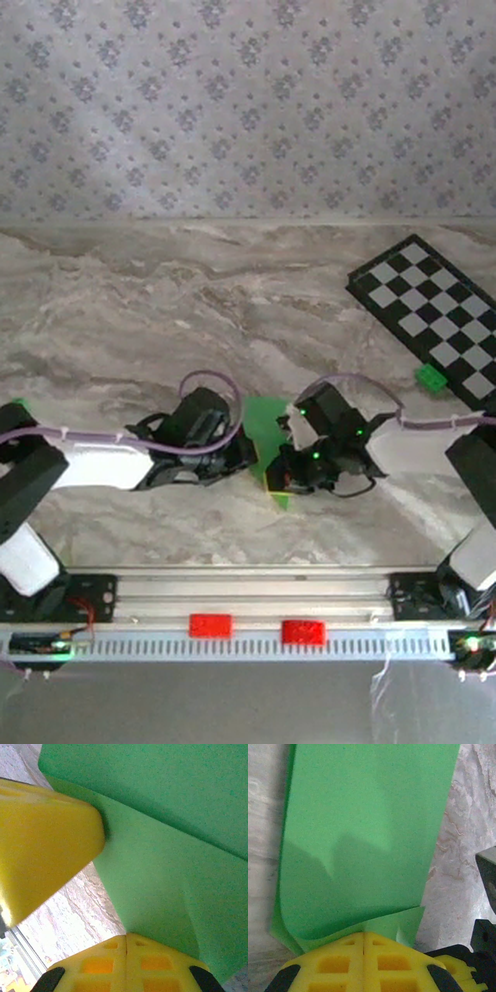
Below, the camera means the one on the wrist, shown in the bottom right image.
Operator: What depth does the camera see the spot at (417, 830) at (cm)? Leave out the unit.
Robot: 11.7
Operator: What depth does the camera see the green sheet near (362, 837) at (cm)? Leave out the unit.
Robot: 8.9
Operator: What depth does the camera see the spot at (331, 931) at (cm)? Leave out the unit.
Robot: 8.4
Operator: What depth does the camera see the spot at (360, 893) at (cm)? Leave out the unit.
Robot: 9.4
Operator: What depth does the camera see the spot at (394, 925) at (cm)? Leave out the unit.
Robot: 11.4
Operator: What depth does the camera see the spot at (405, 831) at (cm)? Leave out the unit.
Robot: 11.0
